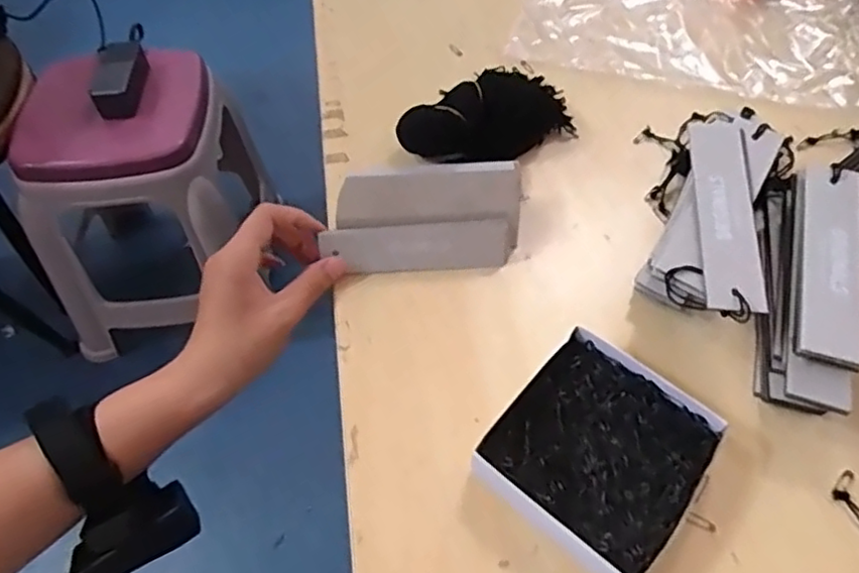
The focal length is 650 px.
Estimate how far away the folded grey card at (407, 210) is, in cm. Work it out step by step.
Endpoints: (319, 236), (518, 228)
True size ≈ 14.0 cm
Apparent size = sqrt((518 - 319)^2 + (236 - 228)^2) = 199 px
Distance = focal length * true size / apparent size = 650 * 14.0 / 199 = 45.7 cm
